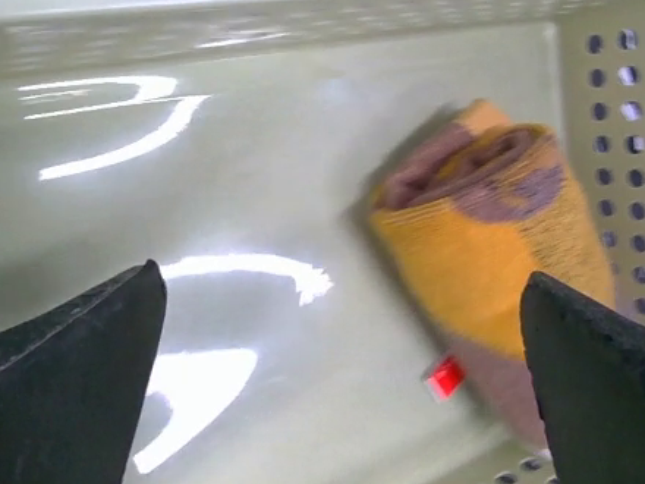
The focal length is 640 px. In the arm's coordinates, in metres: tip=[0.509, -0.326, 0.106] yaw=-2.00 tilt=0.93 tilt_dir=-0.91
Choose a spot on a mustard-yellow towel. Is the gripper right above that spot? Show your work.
Mustard-yellow towel: at (480, 214)
Where the gripper would land: (219, 241)
Error right in the picture ≈ 0.070 m
Error up in the picture ≈ 0.010 m
Picture right, in the arm's axes = (cos(yaw), sin(yaw)) = (cos(-2.00), sin(-2.00)) = (-0.416, -0.909)
Picture up, in the arm's axes = (-sin(yaw), cos(yaw)) = (0.909, -0.416)
Move = error right × picture right + error up × picture up = 0.070 × (-0.416, -0.909) + 0.010 × (0.909, -0.416) = (-0.020, -0.068) m
Goal = tip + move = (0.509, -0.326) + (-0.020, -0.068) = (0.489, -0.394) m
Distance to move = √((-0.020)² + (-0.068)²) = 0.071 m
Lined up (within 0.02 m)? 0.071 ≥ 0.02, so no
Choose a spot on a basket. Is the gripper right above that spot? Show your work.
Basket: at (91, 129)
Where the gripper would land: (219, 241)
Error right in the picture ≈ -0.040 m
Error up in the picture ≈ 0.038 m
Picture right, in the arm's axes = (cos(yaw), sin(yaw)) = (cos(-2.00), sin(-2.00)) = (-0.416, -0.909)
Picture up, in the arm's axes = (-sin(yaw), cos(yaw)) = (0.909, -0.416)
Move = error right × picture right + error up × picture up = -0.040 × (-0.416, -0.909) + 0.038 × (0.909, -0.416) = (0.051, 0.021) m
Goal = tip + move = (0.509, -0.326) + (0.051, 0.021) = (0.560, -0.305) m
Distance to move = √(0.051² + 0.021²) = 0.055 m
Lined up (within 0.02 m)? 0.055 ≥ 0.02, so no
